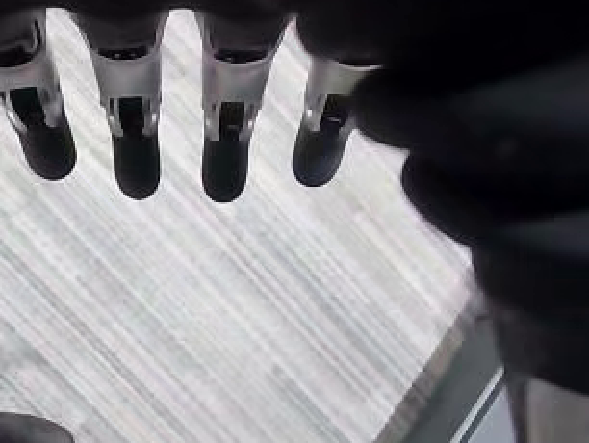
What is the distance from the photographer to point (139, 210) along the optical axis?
2.041 feet

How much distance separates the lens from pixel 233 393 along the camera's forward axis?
0.598 m

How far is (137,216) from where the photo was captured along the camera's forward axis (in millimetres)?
619

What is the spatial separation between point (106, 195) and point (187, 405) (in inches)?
9.31

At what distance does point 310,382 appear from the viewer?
64.5cm

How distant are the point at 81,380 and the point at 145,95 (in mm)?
448

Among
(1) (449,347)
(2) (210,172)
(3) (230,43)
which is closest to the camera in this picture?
(3) (230,43)

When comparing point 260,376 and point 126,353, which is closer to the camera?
point 126,353

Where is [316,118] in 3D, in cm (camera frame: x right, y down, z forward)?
(0.5, -2.6, 16.3)

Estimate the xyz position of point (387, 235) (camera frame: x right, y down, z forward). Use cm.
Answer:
(11.5, 2.1, 77.0)

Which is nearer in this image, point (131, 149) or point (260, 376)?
point (131, 149)

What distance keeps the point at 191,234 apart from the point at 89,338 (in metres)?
0.162

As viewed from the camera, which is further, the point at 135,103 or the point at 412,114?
the point at 135,103

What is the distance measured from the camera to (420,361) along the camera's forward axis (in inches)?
28.58

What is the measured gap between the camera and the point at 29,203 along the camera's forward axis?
0.568 m

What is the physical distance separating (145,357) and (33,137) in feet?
1.477

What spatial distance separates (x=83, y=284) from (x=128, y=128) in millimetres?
440

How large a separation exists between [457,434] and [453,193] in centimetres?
52.8

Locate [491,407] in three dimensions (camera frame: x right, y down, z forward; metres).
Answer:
(0.185, 0.176, 0.567)

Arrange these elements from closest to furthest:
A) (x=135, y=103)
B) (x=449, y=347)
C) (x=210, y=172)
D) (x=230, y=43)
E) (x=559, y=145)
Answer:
(x=559, y=145), (x=230, y=43), (x=135, y=103), (x=210, y=172), (x=449, y=347)

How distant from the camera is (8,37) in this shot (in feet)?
0.369

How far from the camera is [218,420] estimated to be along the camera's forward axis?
579 millimetres

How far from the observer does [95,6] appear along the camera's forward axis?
0.304ft
